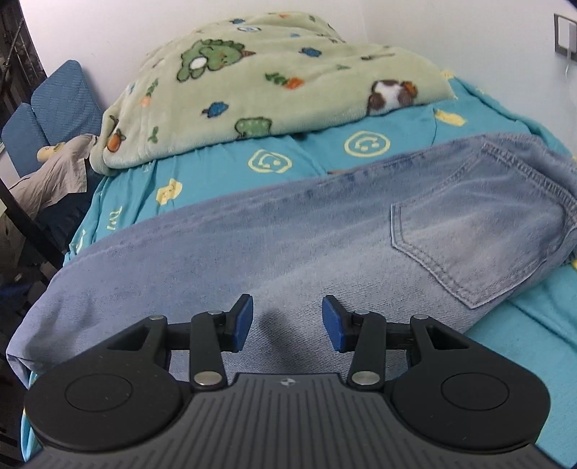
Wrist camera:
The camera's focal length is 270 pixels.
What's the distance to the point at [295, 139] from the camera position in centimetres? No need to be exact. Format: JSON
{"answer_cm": 47}
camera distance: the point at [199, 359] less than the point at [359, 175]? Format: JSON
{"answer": true}
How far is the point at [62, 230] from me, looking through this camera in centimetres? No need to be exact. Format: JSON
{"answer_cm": 79}
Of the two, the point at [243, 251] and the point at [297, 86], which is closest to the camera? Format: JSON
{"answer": "point at [243, 251]"}
